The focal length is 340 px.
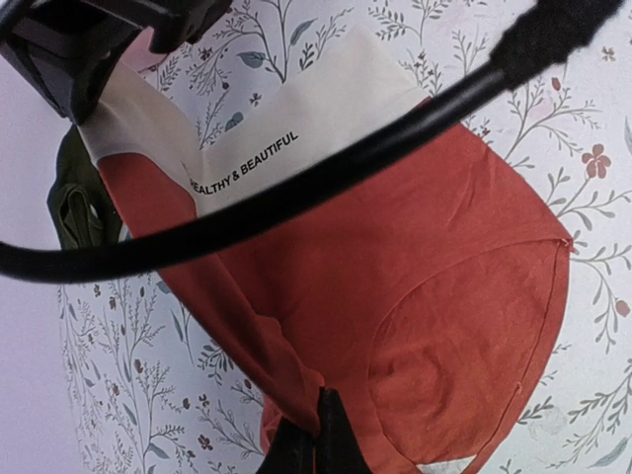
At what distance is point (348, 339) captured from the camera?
0.187 m

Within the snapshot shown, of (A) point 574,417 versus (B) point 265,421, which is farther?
(B) point 265,421

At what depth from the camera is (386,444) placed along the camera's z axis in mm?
174

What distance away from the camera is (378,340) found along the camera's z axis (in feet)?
0.590

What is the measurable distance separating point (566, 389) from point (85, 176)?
48.9 centimetres

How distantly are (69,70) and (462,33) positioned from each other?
0.199 m

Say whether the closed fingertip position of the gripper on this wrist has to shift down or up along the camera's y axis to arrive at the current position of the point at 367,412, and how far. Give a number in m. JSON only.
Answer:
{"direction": "down", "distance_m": 0.056}

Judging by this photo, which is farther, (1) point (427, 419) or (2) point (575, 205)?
(1) point (427, 419)

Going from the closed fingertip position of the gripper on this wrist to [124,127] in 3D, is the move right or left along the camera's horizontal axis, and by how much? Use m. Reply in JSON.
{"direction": "left", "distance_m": 0.088}

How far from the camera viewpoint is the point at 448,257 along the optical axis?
0.166 m

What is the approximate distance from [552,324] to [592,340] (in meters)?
0.027

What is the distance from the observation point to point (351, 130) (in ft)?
0.645

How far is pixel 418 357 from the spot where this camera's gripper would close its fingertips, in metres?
0.097

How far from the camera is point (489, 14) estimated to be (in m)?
0.156

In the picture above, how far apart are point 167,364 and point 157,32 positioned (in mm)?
280

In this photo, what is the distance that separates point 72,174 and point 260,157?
0.994 feet

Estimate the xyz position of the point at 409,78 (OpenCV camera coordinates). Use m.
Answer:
(0.057, -0.091, 0.180)

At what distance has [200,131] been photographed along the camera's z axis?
257 mm

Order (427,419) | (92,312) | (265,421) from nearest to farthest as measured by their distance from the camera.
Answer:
(427,419), (265,421), (92,312)

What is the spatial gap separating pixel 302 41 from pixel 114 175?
0.547 ft

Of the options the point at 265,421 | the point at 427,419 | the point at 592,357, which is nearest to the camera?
the point at 592,357

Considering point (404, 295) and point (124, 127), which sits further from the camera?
point (404, 295)

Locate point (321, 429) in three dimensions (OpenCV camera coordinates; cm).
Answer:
(0.2, 4.7, 7.2)

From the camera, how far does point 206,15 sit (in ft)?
0.234

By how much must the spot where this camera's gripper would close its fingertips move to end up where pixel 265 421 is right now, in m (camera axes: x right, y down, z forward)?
(-0.035, 0.085, 0.122)

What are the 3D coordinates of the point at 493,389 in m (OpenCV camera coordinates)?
(0.097, 0.085, 0.150)

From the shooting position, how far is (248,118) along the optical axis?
0.234 metres
